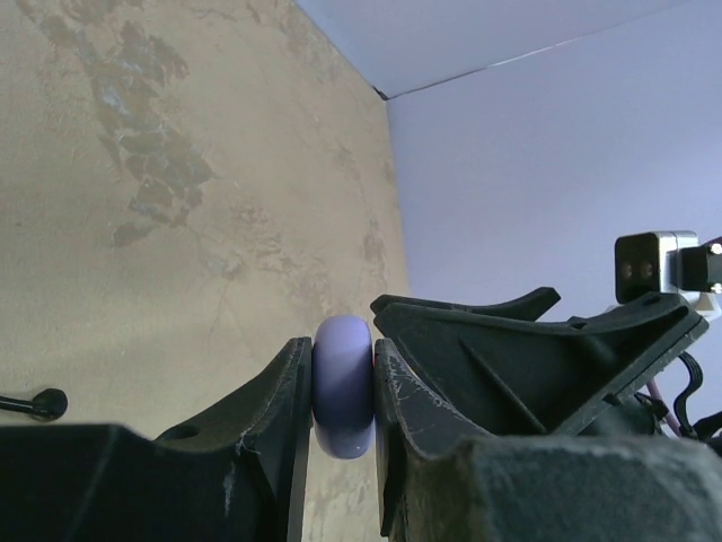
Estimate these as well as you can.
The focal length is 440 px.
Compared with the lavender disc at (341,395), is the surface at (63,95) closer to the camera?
No
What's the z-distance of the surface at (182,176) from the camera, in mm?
332
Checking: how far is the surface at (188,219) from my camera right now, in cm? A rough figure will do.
33
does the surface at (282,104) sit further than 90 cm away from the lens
No
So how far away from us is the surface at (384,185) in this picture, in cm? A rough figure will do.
76
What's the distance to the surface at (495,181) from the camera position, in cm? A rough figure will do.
78
